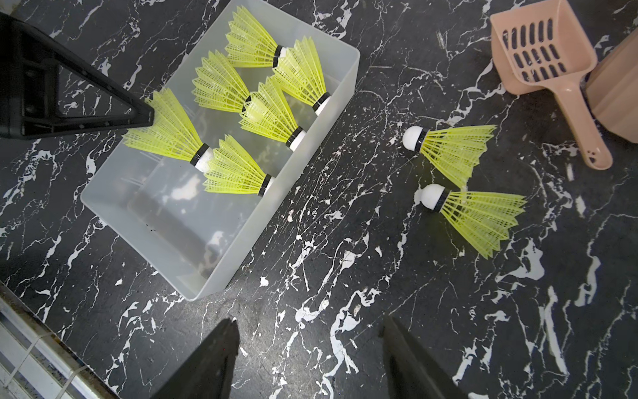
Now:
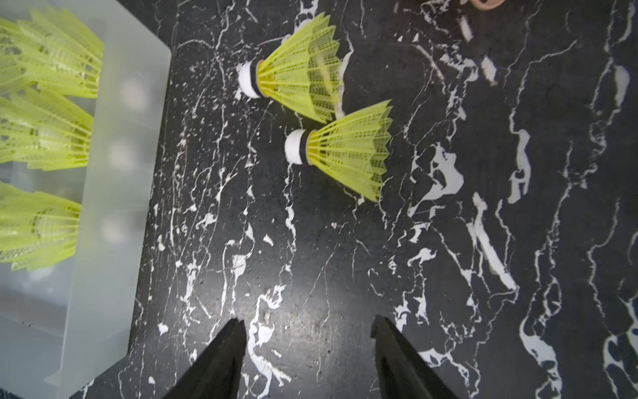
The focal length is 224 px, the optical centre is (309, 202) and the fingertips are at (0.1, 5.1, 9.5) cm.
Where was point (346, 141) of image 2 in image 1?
[489, 209]
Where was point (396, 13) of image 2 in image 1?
[523, 141]
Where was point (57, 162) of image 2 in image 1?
[259, 128]
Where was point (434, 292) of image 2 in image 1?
[500, 349]
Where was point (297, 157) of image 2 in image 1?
[433, 203]
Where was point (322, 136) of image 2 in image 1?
[463, 197]
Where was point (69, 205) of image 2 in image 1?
[251, 159]
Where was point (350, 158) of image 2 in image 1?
[489, 221]
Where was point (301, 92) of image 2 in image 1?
[464, 164]
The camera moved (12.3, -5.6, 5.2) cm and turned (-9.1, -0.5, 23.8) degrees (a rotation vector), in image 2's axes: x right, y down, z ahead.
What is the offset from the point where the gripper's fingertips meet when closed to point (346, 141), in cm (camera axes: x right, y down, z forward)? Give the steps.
Same point in image 1: (489, 209)
Lens distortion: small
Corrected for the turn = (489, 209) rotated by (9.1, 0.5, -23.8) degrees = (478, 97)
Disparity in x = 478 - 346 = 132 px
Pixels from centre = 478 - 309 = 169 px
Depth = (focal length · move right - pixels from centre · move ahead) / disparity = (224 · 12.3 - 169 · 5.2) / 132 = (2755.2 - 878.8) / 132 = 1876.4 / 132 = 14.2 cm
Right of the camera ≈ 2.4 cm
Down from the camera ≈ -3.6 cm
Offset = (right, down, depth) - fingertips = (2.4, -3.6, 14.2) - (0.1, 5.1, 9.5) = (2.3, -8.7, 4.7) cm
Between the fingers? no
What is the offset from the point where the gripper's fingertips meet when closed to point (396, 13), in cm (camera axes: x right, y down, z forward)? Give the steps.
Same point in image 1: (523, 141)
Lens distortion: small
Corrected for the turn = (523, 141) rotated by (9.1, 0.5, -23.8) degrees = (492, 8)
Disparity in x = 492 - 396 = 96 px
Pixels from centre = 492 - 309 = 183 px
Depth = (focal length · move right - pixels from centre · move ahead) / disparity = (224 · 12.3 - 183 · 5.2) / 96 = (2755.2 - 951.6) / 96 = 1803.6 / 96 = 18.8 cm
Right of the camera ≈ 7.4 cm
Down from the camera ≈ -14.8 cm
Offset = (right, down, depth) - fingertips = (7.4, -14.8, 18.8) - (0.1, 5.1, 9.5) = (7.3, -19.9, 9.3) cm
Between the fingers? no
